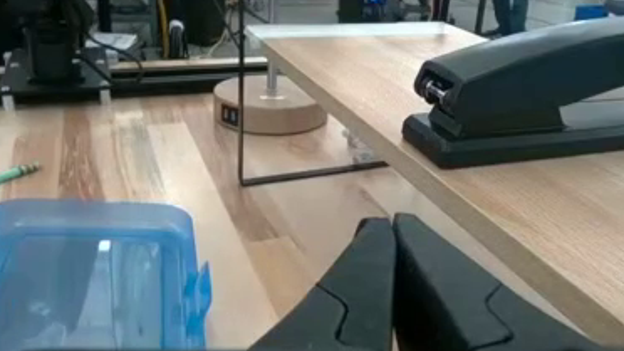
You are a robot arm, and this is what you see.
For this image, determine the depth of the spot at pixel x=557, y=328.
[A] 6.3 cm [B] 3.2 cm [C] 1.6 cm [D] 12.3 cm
A
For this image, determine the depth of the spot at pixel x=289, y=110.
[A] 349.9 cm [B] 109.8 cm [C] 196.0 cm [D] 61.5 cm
D
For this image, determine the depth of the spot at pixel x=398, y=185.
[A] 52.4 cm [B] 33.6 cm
A
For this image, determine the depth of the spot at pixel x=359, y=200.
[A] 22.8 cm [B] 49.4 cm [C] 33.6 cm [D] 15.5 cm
B
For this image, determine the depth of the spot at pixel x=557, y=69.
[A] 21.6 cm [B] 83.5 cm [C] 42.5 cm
A
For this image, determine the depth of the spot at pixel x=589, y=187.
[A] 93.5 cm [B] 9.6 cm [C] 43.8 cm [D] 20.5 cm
D
